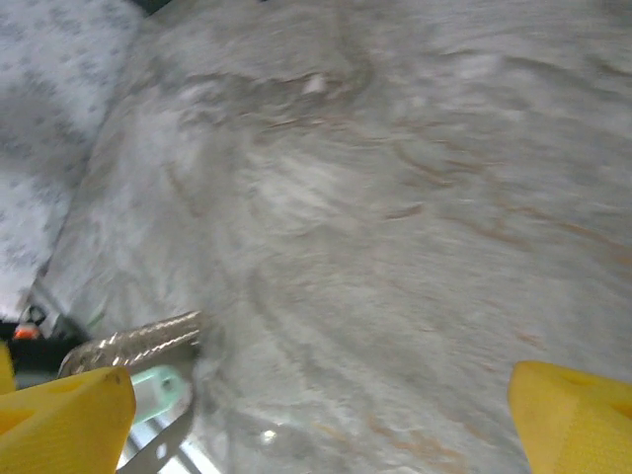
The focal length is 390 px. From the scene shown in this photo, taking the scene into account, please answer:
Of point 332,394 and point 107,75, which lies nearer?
point 332,394

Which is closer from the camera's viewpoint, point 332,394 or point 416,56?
point 332,394

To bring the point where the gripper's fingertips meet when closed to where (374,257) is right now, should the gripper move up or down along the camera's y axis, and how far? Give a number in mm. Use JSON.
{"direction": "up", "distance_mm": 24}

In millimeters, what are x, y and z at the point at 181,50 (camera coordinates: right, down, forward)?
(-185, -253, 519)

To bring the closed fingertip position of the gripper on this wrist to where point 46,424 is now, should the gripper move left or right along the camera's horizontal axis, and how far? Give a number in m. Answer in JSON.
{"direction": "left", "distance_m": 0.049}

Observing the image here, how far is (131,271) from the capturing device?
0.43 metres

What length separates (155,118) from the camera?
515mm

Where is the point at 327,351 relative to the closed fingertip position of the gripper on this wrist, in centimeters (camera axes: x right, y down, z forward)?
(0.5, 3.3, 13.7)

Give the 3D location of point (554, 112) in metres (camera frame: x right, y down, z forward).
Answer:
(0.113, -0.060, 0.182)

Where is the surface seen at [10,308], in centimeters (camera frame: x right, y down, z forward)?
(-53.2, 12.3, 66.2)

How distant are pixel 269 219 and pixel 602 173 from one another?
0.691 ft

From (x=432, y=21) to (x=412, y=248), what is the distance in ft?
0.49

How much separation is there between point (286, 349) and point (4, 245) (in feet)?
2.11

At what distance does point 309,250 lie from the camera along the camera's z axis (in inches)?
10.33

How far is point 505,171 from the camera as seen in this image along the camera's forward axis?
7.48 inches

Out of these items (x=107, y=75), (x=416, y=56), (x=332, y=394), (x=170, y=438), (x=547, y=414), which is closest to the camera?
(x=547, y=414)

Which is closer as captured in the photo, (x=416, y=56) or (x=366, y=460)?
(x=366, y=460)

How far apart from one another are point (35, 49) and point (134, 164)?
0.33 meters

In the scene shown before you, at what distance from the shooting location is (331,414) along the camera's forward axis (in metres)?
0.22

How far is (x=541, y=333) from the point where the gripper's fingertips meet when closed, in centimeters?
11.6

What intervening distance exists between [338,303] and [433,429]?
85 millimetres

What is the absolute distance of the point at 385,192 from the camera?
23.4cm

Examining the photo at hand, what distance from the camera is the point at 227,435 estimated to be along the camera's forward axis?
264 mm

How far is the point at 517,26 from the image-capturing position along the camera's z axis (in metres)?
0.21

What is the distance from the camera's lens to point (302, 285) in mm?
258

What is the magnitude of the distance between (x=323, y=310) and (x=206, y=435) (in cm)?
13.6

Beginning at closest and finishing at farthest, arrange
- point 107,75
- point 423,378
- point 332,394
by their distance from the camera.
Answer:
point 423,378
point 332,394
point 107,75
